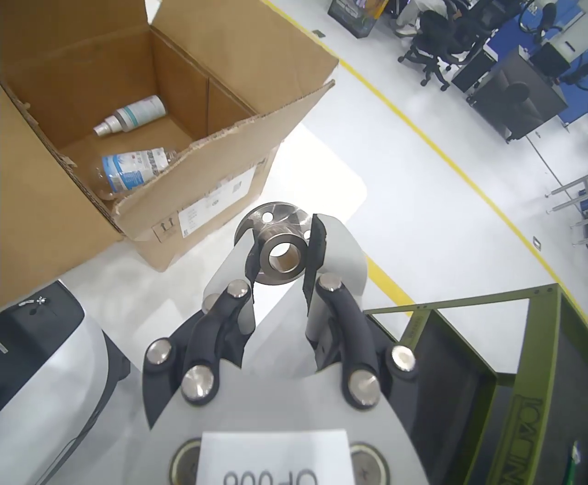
i need the depth for the metal flange at (270, 214)
Answer in centimeters.

13.8

I'm trying to tell which is farther from the camera, the surface at (459, 321) or the green bin at (458, 303).

surface at (459, 321)

Which of these is closer to the viewer: the surface at (174, 252) or the surface at (456, 234)?

surface at (174, 252)

depth of the surface at (505, 158)
Answer in centimeters.

231.2

depth check: the surface at (455, 240) beyond the surface at (223, 342)?

yes

what is distance of the surface at (126, 404) to the camera
Answer in centimeters.

73.2

